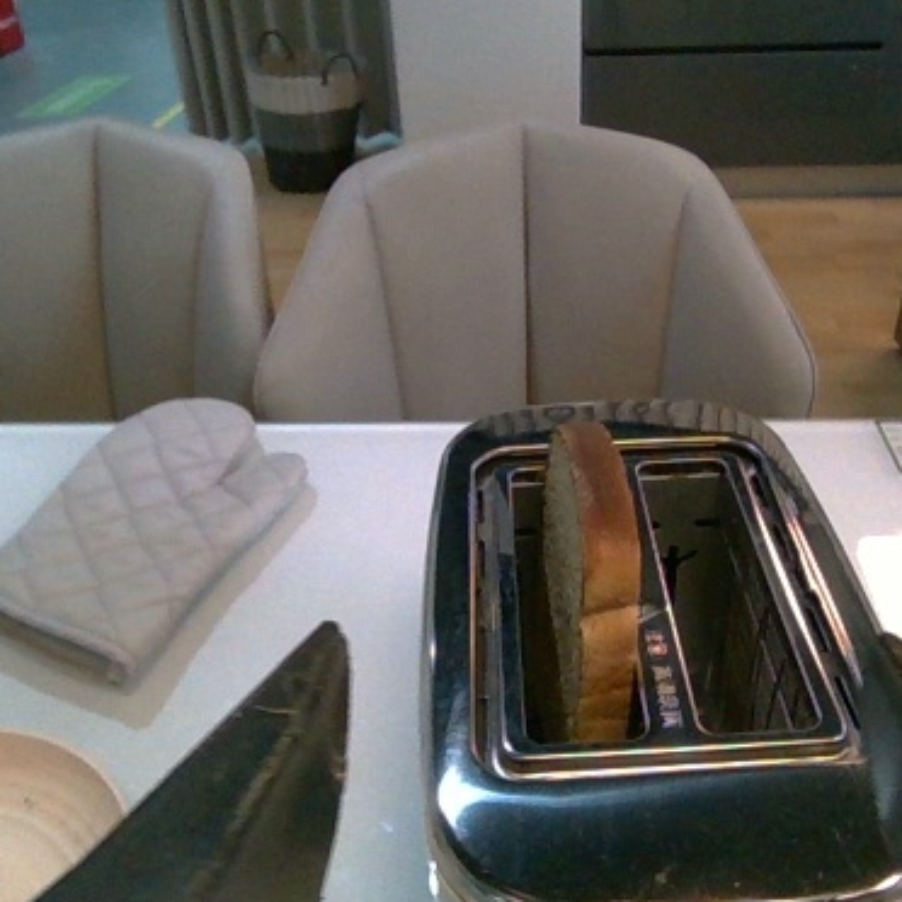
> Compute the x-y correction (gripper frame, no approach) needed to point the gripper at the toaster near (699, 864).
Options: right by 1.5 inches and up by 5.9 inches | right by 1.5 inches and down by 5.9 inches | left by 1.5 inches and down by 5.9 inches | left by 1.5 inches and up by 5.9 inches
right by 1.5 inches and down by 5.9 inches
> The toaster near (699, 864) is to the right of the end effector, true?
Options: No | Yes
Yes
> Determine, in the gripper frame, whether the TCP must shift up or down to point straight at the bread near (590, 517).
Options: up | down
down
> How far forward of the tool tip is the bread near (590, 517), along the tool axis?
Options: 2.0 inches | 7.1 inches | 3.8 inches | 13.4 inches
7.1 inches
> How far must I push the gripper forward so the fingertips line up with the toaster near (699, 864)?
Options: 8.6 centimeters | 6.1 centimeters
8.6 centimeters
